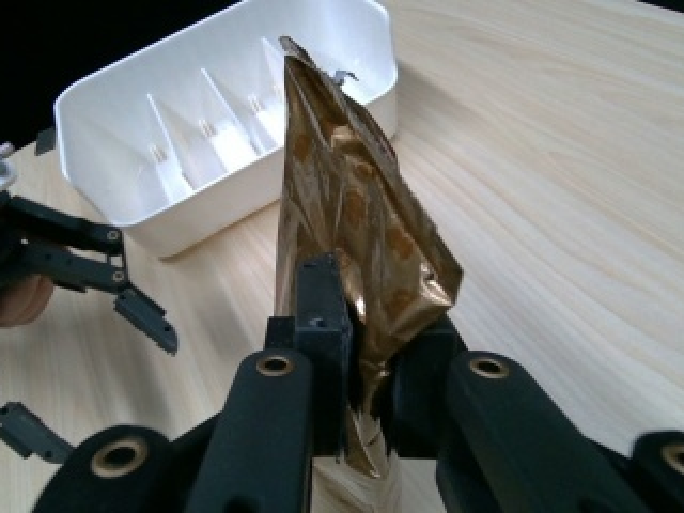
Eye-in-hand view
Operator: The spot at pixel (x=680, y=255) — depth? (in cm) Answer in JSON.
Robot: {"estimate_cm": 26.2}
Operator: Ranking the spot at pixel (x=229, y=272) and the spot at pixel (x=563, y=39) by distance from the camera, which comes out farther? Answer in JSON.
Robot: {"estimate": "spot at pixel (x=563, y=39)"}
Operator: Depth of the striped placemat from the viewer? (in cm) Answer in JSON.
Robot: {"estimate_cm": null}
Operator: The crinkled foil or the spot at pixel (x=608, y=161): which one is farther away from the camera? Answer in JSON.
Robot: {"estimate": "spot at pixel (x=608, y=161)"}
